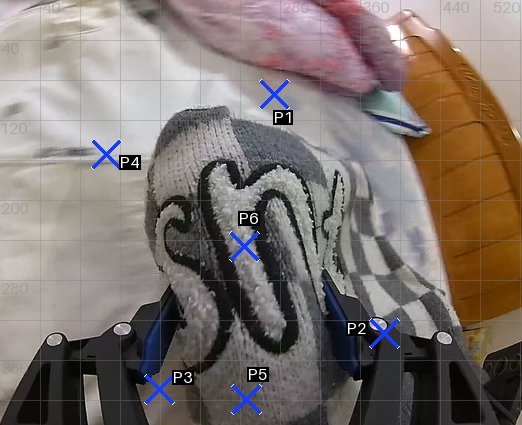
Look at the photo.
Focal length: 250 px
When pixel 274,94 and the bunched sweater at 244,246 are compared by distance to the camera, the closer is the bunched sweater at 244,246.
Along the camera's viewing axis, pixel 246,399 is 6 centimeters out.
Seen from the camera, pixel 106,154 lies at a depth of 21 centimeters.
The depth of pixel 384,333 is 7 centimeters.
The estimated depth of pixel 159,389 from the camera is 16 centimeters.
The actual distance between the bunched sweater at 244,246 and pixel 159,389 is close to 19 centimeters.
